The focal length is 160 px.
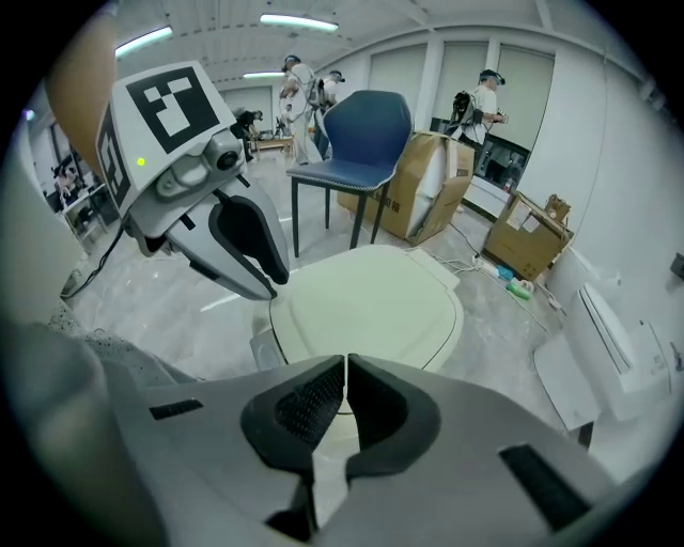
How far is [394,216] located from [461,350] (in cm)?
86.2

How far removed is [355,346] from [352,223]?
1.126m

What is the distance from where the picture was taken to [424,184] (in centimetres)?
73.3

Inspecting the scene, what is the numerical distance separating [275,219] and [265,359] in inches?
5.68

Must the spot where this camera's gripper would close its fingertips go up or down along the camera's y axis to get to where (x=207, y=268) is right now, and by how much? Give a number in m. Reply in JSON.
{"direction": "up", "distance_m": 0.058}

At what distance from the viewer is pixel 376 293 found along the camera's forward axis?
0.205 m

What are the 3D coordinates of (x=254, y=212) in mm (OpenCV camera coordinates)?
(-87, -60, 136)

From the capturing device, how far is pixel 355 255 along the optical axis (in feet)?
0.821

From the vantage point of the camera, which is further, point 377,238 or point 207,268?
point 377,238

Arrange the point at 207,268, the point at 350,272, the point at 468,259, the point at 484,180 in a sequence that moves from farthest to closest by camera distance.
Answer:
the point at 484,180 → the point at 468,259 → the point at 350,272 → the point at 207,268

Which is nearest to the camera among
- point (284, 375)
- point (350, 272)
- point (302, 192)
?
point (284, 375)

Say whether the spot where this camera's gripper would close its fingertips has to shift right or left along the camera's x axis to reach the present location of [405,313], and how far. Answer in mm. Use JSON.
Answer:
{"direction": "right", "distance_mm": 78}

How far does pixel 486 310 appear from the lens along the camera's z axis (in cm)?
74.2

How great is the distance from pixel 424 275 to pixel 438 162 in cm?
77.7

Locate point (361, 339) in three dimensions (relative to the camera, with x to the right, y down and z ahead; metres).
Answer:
(0.016, 0.067, 0.163)

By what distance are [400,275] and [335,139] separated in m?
0.924

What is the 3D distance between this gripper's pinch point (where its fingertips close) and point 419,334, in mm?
109

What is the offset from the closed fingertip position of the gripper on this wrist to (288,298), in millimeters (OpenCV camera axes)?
(-65, -24, 84)

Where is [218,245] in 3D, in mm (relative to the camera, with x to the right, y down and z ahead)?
(-97, -23, 103)

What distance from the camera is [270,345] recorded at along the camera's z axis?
152mm

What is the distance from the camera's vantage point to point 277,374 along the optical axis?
76 millimetres

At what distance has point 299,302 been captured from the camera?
0.189 meters

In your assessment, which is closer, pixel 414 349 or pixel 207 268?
pixel 207 268

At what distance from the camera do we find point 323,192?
5.147 ft

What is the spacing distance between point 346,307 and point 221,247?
5.49 inches

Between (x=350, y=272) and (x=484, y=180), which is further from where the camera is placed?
(x=484, y=180)

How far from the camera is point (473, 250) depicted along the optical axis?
44.99 inches
